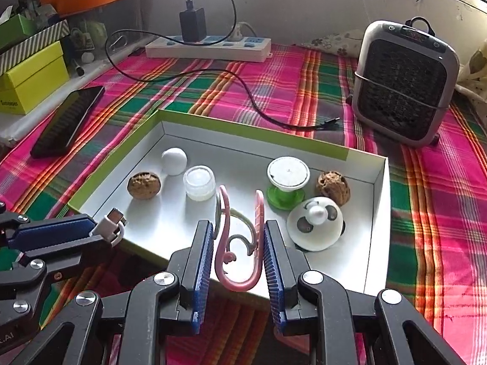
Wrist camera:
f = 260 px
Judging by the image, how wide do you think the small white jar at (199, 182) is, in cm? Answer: About 2.7 cm
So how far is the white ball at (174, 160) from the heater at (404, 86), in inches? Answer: About 9.9 in
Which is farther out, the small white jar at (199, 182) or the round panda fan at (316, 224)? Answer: The small white jar
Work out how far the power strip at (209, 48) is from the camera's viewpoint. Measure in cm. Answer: About 45.2 cm
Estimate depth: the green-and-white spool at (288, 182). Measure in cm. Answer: About 19.5 cm
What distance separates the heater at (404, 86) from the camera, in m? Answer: About 0.230 m
